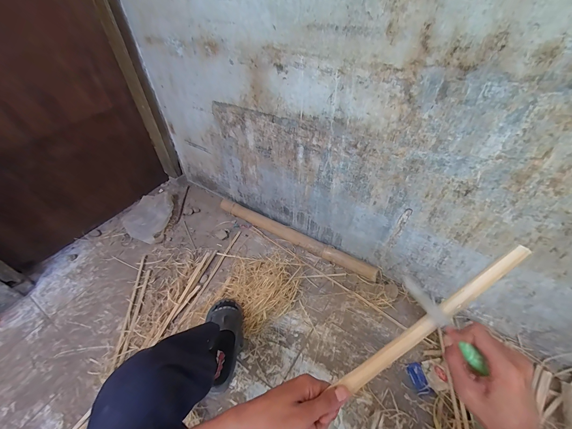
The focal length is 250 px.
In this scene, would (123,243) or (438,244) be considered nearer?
(438,244)

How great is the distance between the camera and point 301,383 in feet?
1.137

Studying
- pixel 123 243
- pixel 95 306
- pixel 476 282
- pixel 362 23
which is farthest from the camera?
pixel 123 243

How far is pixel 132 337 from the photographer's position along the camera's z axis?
3.220 ft

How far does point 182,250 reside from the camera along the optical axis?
1262 millimetres

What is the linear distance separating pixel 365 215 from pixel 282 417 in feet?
2.543

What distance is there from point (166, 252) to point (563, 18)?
146.7cm

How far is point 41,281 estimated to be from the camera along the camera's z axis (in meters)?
1.240

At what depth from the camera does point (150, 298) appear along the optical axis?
108.7 cm

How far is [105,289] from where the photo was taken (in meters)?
1.164

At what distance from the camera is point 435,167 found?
723mm

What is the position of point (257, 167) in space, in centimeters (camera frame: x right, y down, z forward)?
(-13.2, -21.7, 117.2)

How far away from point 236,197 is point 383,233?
82.3cm

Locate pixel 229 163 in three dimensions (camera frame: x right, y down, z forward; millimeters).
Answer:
(-282, -255, 1278)

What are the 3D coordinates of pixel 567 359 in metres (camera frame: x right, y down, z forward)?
(0.957, 0.493, 0.866)

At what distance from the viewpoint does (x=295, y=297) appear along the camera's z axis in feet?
3.392

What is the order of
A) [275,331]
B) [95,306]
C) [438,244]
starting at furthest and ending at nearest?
[95,306] > [275,331] > [438,244]

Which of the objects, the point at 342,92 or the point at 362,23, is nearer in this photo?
the point at 362,23

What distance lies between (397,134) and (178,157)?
4.225 ft

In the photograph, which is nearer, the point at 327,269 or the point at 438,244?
the point at 438,244

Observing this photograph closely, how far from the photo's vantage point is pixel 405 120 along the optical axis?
69.2 centimetres

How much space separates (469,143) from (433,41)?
10.07 inches

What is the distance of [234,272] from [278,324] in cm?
30.4
